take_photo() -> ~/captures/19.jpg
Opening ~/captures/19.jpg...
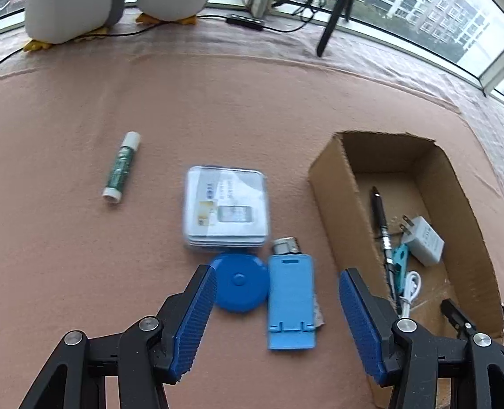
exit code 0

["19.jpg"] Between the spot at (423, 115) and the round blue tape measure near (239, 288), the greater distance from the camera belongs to the spot at (423, 115).
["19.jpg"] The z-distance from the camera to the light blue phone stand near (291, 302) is 8.1 inches.
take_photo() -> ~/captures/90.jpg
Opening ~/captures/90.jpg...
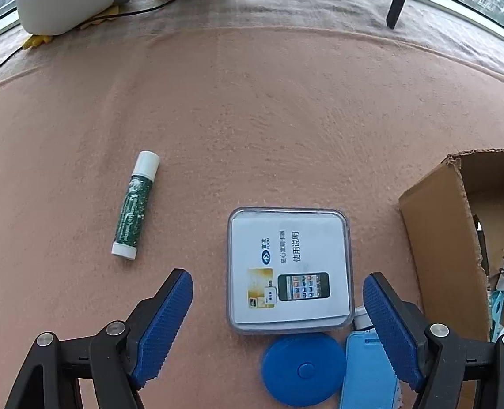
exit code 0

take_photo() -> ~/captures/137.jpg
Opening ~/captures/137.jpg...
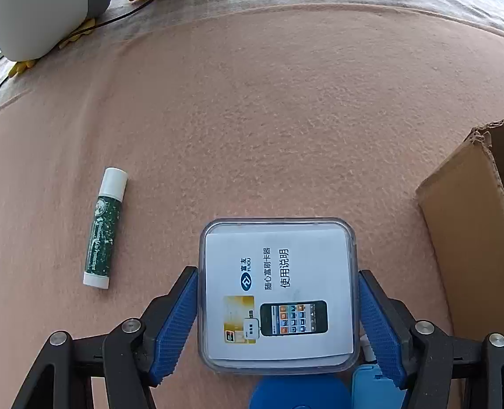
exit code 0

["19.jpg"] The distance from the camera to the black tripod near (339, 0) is 13.6 inches.
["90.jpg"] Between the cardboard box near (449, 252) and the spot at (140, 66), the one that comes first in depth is the cardboard box near (449, 252).
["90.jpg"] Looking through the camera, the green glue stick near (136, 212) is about 6.2 inches away.
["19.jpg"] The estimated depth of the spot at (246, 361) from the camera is 7.4 inches.
